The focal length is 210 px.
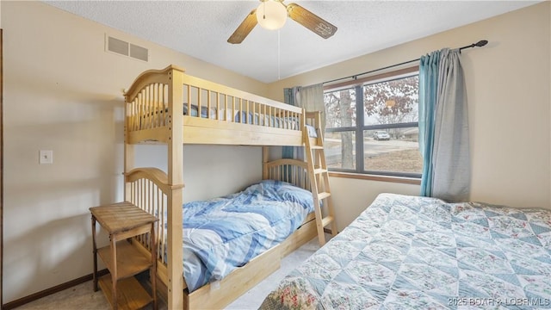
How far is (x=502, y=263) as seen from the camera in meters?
1.15

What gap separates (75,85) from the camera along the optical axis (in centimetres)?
188

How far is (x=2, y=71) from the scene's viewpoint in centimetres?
158

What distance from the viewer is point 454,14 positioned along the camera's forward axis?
1913 millimetres

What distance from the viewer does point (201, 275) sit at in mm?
1467

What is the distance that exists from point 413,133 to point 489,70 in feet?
2.73

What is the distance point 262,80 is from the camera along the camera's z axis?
3662mm

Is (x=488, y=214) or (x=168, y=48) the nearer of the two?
(x=488, y=214)

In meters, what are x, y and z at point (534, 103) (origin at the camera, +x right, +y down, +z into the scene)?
(2.21, -0.44, 1.78)

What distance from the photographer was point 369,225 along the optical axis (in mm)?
1675

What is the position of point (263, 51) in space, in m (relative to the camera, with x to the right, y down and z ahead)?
(-0.16, -1.29, 2.60)

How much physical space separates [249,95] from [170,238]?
128cm

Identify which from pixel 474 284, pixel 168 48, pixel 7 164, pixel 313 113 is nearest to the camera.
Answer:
pixel 474 284

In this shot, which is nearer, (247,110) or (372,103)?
(247,110)

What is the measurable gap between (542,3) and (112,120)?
4.00m

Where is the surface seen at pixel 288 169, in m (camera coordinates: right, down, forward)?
(0.22, 0.23, 3.36)

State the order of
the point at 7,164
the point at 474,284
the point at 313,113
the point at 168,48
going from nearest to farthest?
the point at 474,284
the point at 7,164
the point at 168,48
the point at 313,113

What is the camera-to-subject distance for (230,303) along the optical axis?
1.65 m

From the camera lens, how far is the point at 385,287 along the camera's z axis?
0.95 meters

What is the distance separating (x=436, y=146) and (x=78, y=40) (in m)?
3.58

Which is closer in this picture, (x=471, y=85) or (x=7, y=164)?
(x=7, y=164)

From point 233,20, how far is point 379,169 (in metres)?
2.39

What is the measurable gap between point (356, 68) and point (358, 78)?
156 millimetres
